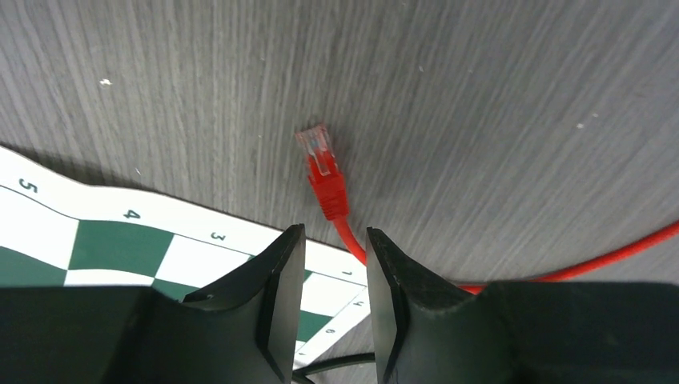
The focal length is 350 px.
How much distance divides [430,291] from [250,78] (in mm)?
89

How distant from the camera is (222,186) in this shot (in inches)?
5.77

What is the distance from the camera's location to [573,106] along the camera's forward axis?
0.14 metres

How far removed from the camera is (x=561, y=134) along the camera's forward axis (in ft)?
0.50

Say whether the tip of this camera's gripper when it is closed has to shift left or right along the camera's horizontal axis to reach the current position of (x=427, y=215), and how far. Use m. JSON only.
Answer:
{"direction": "right", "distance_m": 0.048}

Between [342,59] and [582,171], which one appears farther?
[582,171]

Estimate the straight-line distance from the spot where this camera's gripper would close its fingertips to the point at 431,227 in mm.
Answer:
61

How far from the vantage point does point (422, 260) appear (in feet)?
0.66

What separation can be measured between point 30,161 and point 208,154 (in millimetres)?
62

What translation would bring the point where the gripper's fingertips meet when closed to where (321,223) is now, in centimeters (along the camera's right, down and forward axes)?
(-0.6, -0.3, 2.0)

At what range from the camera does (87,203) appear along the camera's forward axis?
13.8 centimetres

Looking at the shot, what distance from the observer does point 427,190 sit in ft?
0.54

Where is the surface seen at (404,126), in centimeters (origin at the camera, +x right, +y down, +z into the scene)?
(2.6, -2.7, 13.9)

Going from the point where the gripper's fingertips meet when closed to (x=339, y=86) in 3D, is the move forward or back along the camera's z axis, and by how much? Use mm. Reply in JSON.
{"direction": "back", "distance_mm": 25}

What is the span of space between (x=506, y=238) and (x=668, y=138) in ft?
0.29

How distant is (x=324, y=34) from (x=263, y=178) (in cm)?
6.4

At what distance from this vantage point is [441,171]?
157mm

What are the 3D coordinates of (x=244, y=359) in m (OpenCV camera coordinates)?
(-0.017, 0.029, 0.060)

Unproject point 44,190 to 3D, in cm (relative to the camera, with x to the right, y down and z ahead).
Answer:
(-11.3, -0.1, 13.2)

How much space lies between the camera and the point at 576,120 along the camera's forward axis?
5.85 inches

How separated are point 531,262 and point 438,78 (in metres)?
0.15

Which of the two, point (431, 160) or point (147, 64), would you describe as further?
point (431, 160)

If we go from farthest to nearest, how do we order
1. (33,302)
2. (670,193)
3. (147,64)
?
(670,193) > (147,64) > (33,302)

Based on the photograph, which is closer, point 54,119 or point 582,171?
point 54,119

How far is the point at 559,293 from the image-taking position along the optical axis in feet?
0.11

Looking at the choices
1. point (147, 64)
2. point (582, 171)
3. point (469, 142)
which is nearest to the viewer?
point (147, 64)

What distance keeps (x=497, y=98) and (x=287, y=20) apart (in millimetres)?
86
